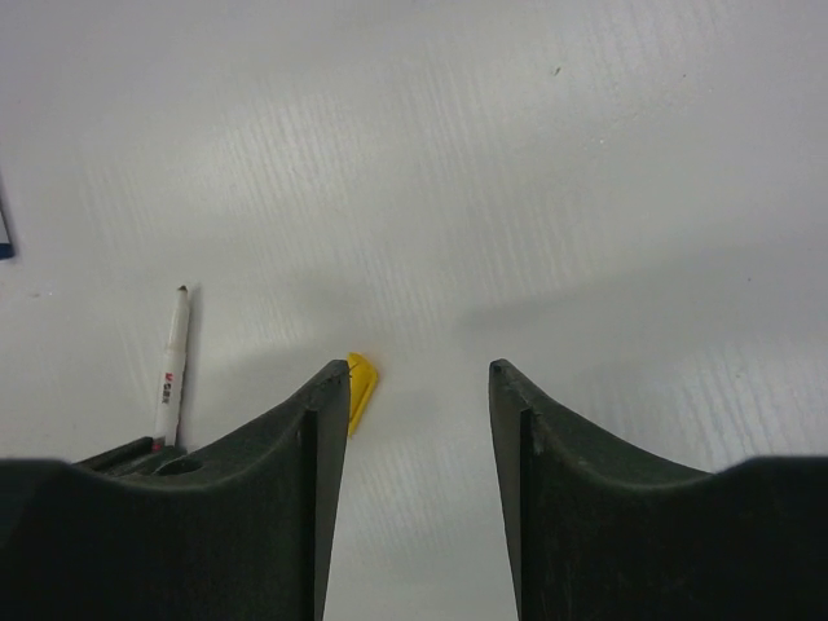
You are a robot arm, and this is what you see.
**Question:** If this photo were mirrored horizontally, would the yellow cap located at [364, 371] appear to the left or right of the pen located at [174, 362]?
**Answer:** left

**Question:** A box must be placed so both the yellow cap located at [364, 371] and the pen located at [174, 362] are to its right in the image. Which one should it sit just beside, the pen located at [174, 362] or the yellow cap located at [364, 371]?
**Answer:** the pen

